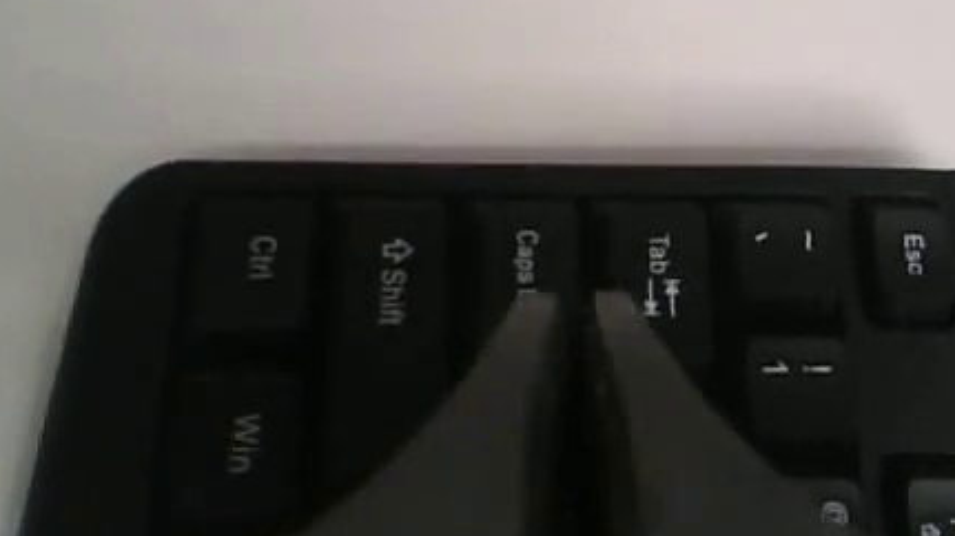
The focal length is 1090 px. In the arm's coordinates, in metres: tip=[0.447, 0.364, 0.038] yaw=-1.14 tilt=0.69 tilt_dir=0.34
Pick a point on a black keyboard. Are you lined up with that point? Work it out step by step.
Black keyboard: pixel (278, 317)
Going straight down, the gripper lands at: (535, 450)
Gap right in the image ≈ -0.037 m
Gap up in the image ≈ 0.016 m
Image right, in the arm's axes = (cos(yaw), sin(yaw)) = (cos(-1.14), sin(-1.14)) = (0.418, -0.909)
Image up, in the arm's axes = (-sin(yaw), cos(yaw)) = (0.909, 0.418)
Move = gap right · image right + gap up · image up = -0.037 · (0.418, -0.909) + 0.016 · (0.909, 0.418) = (-0.001, 0.040) m
Goal = tip + move = (0.447, 0.364) + (-0.001, 0.040) = (0.446, 0.404) m
Distance to move = √((-0.001)² + 0.040²) = 0.040 m
Lined up (within 0.02 m)? 0.040 ≥ 0.02, so no
